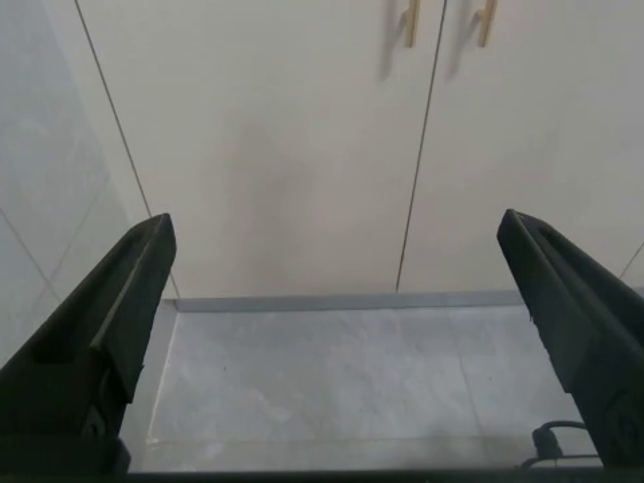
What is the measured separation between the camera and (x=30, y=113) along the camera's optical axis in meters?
0.43

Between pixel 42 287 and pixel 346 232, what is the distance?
42.4 cm

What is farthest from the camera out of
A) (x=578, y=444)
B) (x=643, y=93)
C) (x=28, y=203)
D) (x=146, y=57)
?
(x=578, y=444)

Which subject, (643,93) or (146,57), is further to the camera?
(643,93)

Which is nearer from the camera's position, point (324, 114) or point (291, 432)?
point (324, 114)

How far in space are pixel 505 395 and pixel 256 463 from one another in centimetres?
44.2

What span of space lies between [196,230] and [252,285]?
15.0 cm

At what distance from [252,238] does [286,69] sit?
27.1 centimetres

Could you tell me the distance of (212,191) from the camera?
62.9 cm

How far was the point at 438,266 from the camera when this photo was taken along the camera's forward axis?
2.530 ft

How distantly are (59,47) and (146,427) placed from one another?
57.0cm

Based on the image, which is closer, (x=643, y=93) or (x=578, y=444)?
(x=643, y=93)

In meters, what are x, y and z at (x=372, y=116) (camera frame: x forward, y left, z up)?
(0.572, -0.063, 0.162)

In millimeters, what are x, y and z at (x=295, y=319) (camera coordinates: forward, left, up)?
(885, 55, -157)

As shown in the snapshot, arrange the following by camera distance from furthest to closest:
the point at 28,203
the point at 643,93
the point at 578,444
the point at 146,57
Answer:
the point at 578,444
the point at 643,93
the point at 146,57
the point at 28,203

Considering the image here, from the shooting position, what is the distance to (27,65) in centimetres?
42.6

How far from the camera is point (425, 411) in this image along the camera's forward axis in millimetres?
760

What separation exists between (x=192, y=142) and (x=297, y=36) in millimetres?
191

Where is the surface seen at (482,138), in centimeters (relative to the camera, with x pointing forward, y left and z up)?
(60.7, -21.6, 13.9)

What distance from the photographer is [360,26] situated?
49.7cm

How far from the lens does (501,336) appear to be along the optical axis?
0.87 meters

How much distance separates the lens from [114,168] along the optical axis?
592 mm

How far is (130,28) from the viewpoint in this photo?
1.577ft
